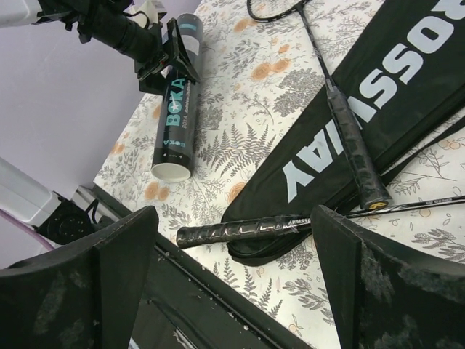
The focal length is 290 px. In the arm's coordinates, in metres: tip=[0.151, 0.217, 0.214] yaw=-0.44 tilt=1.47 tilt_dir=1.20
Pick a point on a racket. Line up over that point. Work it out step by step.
Racket: at (375, 196)
Spot straight below the gripper: (352, 282)
Gap right in the image ~ 0.048 m
Gap up in the image ~ 0.067 m
Image right, in the arm's axes = (cos(yaw), sin(yaw)) = (cos(-0.44), sin(-0.44)) = (0.905, -0.426)
Image up, in the arm's axes = (-sin(yaw), cos(yaw)) = (0.426, 0.905)
Move = gap right * image right + gap up * image up = 0.048 * (0.905, -0.426) + 0.067 * (0.426, 0.905) = (0.072, 0.040) m
New position = tip + move = (0.151, 0.217) + (0.072, 0.040) = (0.223, 0.257) m
Length of the move = sqrt(0.072**2 + 0.040**2) = 0.082 m
Lined up before the move (within 0.02 m)? 0.082 >= 0.02, so no
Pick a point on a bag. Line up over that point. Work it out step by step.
Bag: at (412, 94)
Spot straight below the gripper: (352, 282)
Gap right in the image ~ 0.115 m
Gap up in the image ~ 0.188 m
Image right, in the arm's axes = (cos(yaw), sin(yaw)) = (cos(-0.44), sin(-0.44)) = (0.905, -0.426)
Image up, in the arm's axes = (-sin(yaw), cos(yaw)) = (0.426, 0.905)
Move = gap right * image right + gap up * image up = 0.115 * (0.905, -0.426) + 0.188 * (0.426, 0.905) = (0.184, 0.121) m
New position = tip + move = (0.151, 0.217) + (0.184, 0.121) = (0.335, 0.338) m
Length of the move = sqrt(0.184**2 + 0.121**2) = 0.220 m
Lined up before the move (within 0.02 m)? 0.220 >= 0.02, so no
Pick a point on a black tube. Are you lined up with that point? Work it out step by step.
Black tube: at (173, 154)
Spot straight below the gripper: (352, 282)
Gap right in the image ~ -0.222 m
Gap up in the image ~ 0.222 m
Image right, in the arm's axes = (cos(yaw), sin(yaw)) = (cos(-0.44), sin(-0.44)) = (0.905, -0.426)
Image up, in the arm's axes = (-sin(yaw), cos(yaw)) = (0.426, 0.905)
Move = gap right * image right + gap up * image up = -0.222 * (0.905, -0.426) + 0.222 * (0.426, 0.905) = (-0.106, 0.295) m
New position = tip + move = (0.151, 0.217) + (-0.106, 0.295) = (0.045, 0.512) m
Length of the move = sqrt((-0.106)**2 + 0.295**2) = 0.313 m
Lined up (within 0.02 m)? 0.313 >= 0.02, so no
